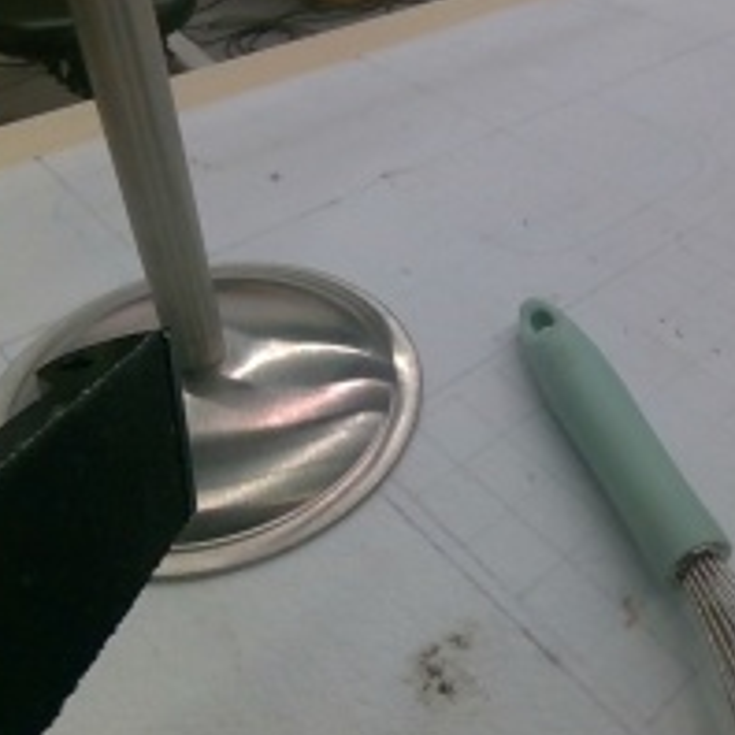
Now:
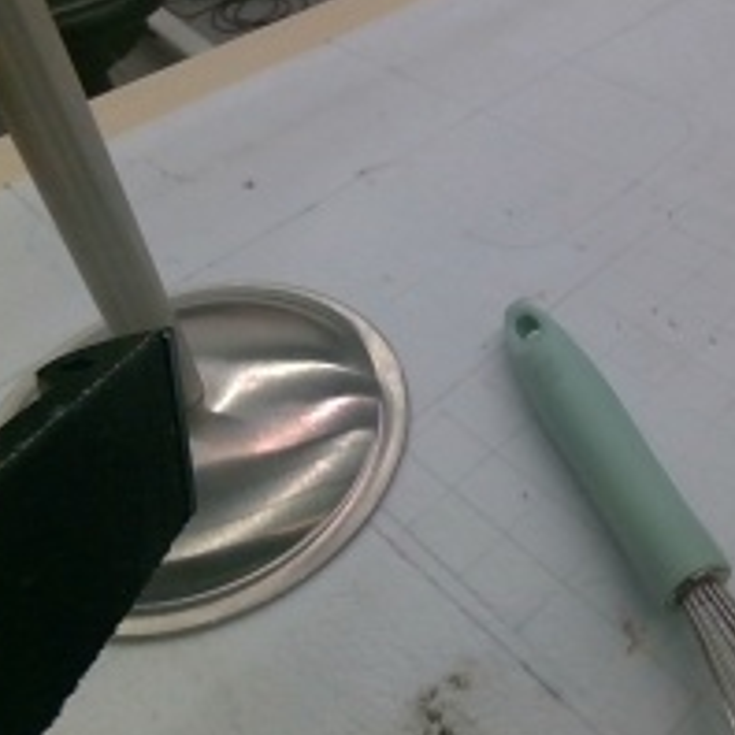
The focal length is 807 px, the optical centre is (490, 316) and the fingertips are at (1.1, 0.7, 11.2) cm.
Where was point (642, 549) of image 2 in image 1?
[646, 528]
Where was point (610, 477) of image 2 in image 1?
[618, 458]
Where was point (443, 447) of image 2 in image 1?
[453, 427]
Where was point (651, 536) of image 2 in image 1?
[655, 516]
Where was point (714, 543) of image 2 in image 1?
[716, 524]
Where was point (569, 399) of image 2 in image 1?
[580, 387]
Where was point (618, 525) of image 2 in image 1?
[622, 505]
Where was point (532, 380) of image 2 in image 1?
[545, 367]
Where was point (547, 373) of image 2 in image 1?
[560, 361]
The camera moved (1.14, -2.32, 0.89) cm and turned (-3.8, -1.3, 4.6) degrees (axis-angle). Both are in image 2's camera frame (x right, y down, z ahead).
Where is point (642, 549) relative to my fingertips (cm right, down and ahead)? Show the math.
In image 1: (646, 528)
Lens distortion: small
With the camera's turn undone = (646, 528) rotated by (3.8, 1.3, -4.6) degrees = (677, 459)
Shift in y = 459 - 549 = -90 px
Pixels from centre = 459 - 316 = 143 px
Depth = (focal length * move down - pixels from centre * move ahead) / shift = (807 * (-2.32) - 143 * 0.89) / (-90) = (-1872.24 - 127.27) / (-90) = -1999.51 / (-90) = 22.2 cm
Right of the camera = (x - centre x) * depth / focal length = (642 - 490) * 22.2 / 807 = 4.2 cm
Down from the camera = (y - centre y) * depth / focal length = (549 - 316) * 22.2 / 807 = 6.4 cm
From the fingertips = (right, down, depth) - fingertips = (4.2, 6.4, 22.2) - (1.1, 0.7, 11.2) = (3.1, 5.7, 11.0) cm
Would the fingertips close on that exact spot? no
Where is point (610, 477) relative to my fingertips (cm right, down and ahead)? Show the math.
In image 1: (618, 458)
Lens distortion: small
With the camera's turn undone = (618, 458) rotated by (3.8, 1.3, -4.6) degrees = (644, 393)
Shift in y = 393 - 477 = -84 px
Pixels from centre = 393 - 316 = 77 px
Depth = (focal length * move down - pixels from centre * move ahead) / shift = (807 * (-2.32) - 77 * 0.89) / (-84) = (-1872.24 - 68.53) / (-84) = -1940.77 / (-84) = 23.1 cm
Right of the camera = (x - centre x) * depth / focal length = (610 - 490) * 23.1 / 807 = 3.4 cm
Down from the camera = (y - centre y) * depth / focal length = (477 - 316) * 23.1 / 807 = 4.6 cm
From the fingertips = (right, down, depth) - fingertips = (3.4, 4.6, 23.1) - (1.1, 0.7, 11.2) = (2.3, 3.9, 11.9) cm
Would the fingertips close on that exact spot? no
